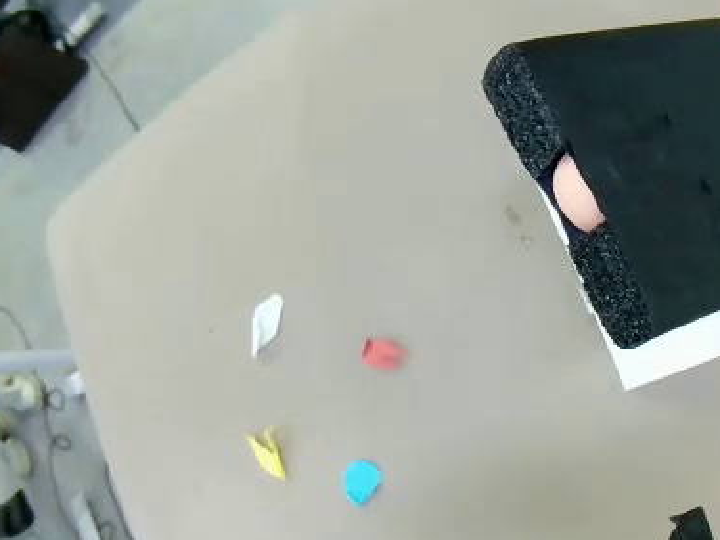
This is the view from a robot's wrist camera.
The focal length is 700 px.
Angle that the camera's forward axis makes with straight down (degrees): 30
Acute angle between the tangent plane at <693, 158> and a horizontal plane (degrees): 42
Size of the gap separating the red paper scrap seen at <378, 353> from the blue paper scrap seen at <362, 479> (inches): 1.9
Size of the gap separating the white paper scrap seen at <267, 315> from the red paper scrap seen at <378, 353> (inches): 2.1
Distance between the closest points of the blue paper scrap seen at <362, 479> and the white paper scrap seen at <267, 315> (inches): 3.2
